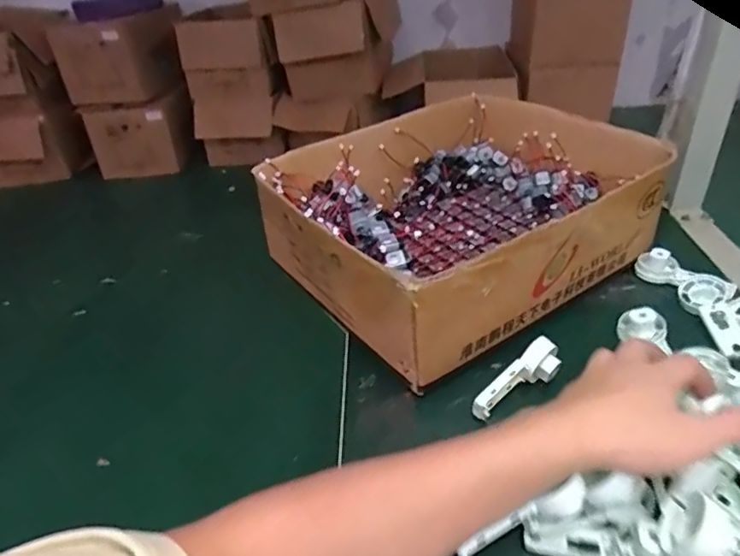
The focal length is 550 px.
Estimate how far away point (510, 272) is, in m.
0.546
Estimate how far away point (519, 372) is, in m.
0.442
